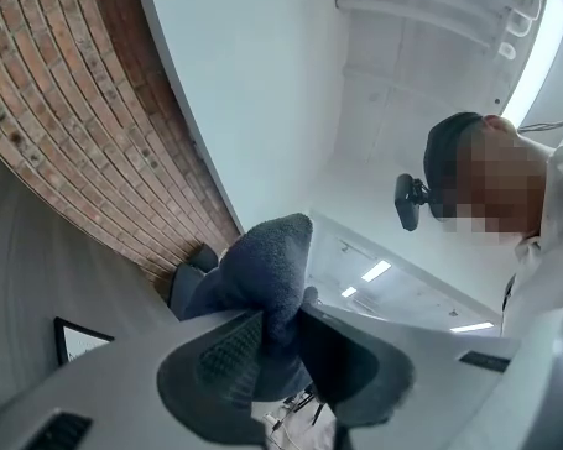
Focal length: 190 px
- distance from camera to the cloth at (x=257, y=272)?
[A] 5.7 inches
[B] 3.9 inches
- B
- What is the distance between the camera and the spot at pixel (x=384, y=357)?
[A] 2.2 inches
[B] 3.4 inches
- A
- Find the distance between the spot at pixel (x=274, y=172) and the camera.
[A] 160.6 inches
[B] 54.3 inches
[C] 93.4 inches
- B
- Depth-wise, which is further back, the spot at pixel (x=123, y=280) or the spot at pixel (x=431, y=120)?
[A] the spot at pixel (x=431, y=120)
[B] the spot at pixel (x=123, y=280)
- A
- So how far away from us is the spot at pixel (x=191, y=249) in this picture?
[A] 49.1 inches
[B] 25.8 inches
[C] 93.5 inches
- A
